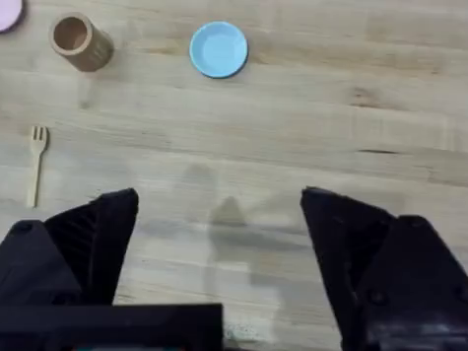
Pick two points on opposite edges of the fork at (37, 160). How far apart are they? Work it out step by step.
True span: about 11.1 cm
Opposite edges: (35, 205), (39, 127)
Span in pixels = sqrt((39 - 35)^2 + (205 - 127)^2) = 78 px
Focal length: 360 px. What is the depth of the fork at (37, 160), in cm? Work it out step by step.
Depth = focal length * true span / span in pixels = 360 * 11.1 / 78 = 51.2 cm
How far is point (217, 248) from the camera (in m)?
0.479
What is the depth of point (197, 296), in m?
0.475
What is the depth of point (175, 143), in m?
0.495
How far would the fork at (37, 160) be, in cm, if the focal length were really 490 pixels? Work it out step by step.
Depth = focal length * true span / span in pixels = 490 * 11.1 / 78 = 69.7 cm
